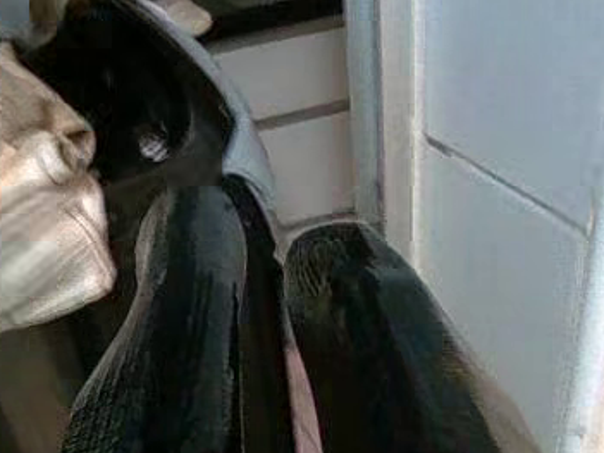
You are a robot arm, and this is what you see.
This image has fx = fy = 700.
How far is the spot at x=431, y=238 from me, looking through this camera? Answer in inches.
The depth is 15.3 inches.
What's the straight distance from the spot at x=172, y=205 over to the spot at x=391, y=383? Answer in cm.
I'd say 4.2 centimeters.
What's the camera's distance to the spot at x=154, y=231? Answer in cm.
It's roughly 9.1 centimeters from the lens.
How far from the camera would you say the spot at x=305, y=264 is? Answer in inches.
Its depth is about 3.7 inches.
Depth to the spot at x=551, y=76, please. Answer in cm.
Maybe 26.8 centimeters.
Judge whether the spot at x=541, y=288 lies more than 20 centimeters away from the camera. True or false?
True.
